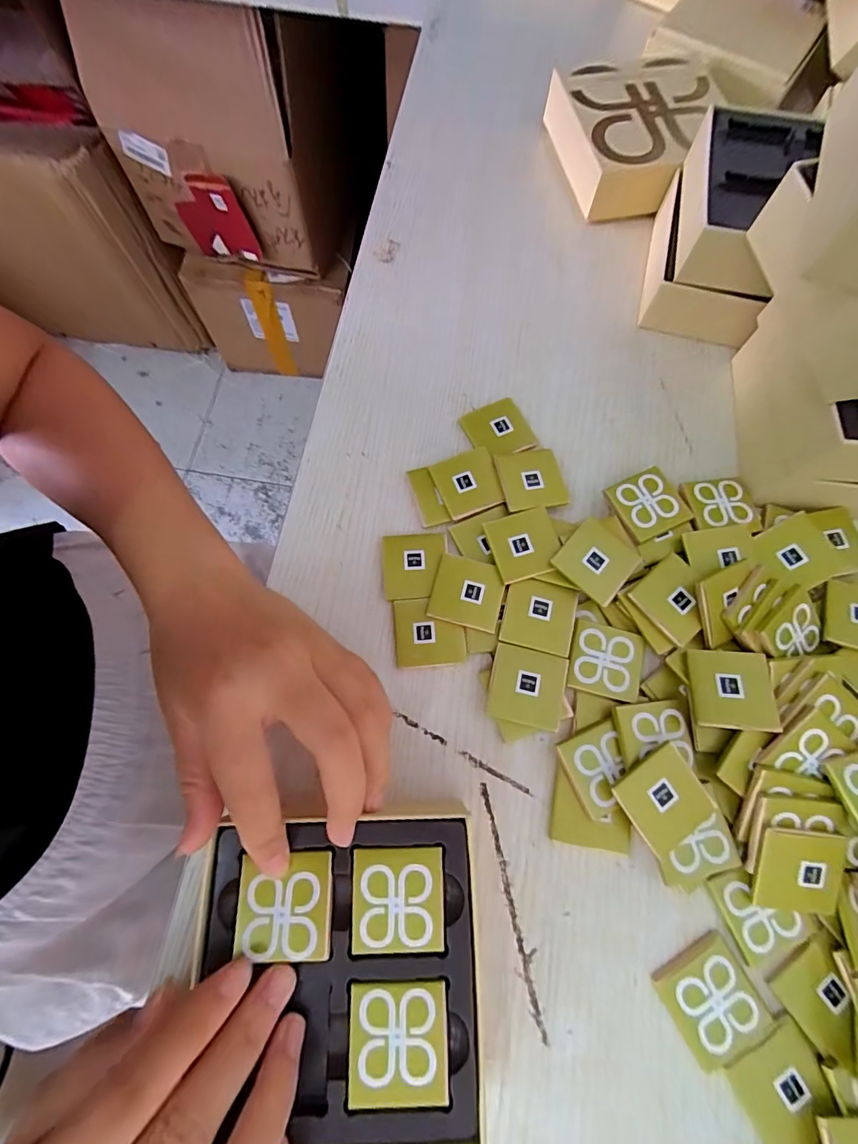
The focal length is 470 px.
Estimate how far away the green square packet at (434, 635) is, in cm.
24.2
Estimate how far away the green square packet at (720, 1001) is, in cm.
19.7
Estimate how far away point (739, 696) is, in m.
0.22
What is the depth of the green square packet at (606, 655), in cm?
23.6
